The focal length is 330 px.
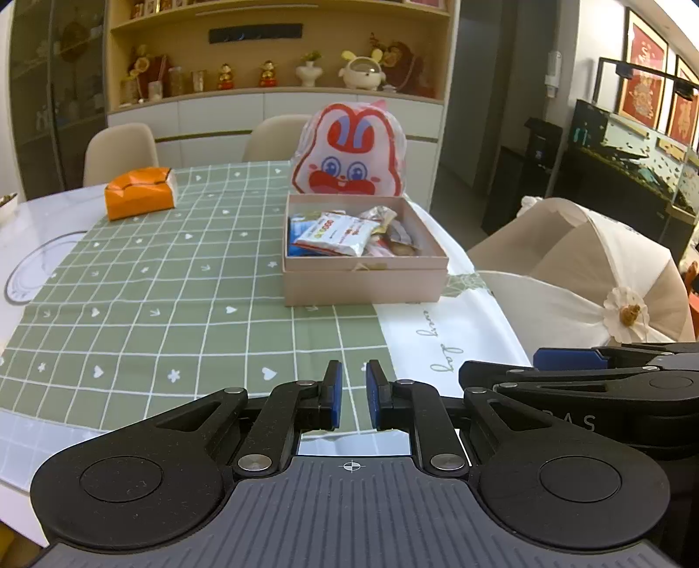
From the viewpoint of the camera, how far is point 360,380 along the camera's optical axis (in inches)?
12.39

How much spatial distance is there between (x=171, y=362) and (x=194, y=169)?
0.601 m

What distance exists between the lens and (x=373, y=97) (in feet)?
4.396

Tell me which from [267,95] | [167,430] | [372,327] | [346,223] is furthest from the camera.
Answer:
[267,95]

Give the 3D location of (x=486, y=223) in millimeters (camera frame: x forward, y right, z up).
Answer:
(2431, 1083, 518)

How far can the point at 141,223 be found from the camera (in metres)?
0.551

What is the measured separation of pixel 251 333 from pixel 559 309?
424 mm

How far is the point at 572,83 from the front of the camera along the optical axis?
5.023 feet

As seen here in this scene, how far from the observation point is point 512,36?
216.7 cm

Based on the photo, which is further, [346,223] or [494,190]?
[494,190]

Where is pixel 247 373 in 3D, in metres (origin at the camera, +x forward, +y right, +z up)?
(0.308, -0.102, -0.085)

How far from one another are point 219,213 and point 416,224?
37.0cm

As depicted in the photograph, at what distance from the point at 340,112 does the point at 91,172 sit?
4.355 ft

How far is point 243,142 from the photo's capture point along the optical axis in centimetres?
137.4

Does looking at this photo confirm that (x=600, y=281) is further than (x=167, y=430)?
Yes

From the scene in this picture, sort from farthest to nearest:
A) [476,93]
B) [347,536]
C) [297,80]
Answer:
1. [476,93]
2. [297,80]
3. [347,536]

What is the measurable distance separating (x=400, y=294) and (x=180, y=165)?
4.747 feet

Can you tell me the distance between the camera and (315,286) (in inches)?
15.03

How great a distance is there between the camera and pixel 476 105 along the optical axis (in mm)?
2759

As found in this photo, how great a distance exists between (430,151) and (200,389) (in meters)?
1.546

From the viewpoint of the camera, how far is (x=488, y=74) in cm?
248.8

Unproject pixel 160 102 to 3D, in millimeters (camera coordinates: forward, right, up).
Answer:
(1187, -904, 882)

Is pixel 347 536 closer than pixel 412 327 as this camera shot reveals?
Yes
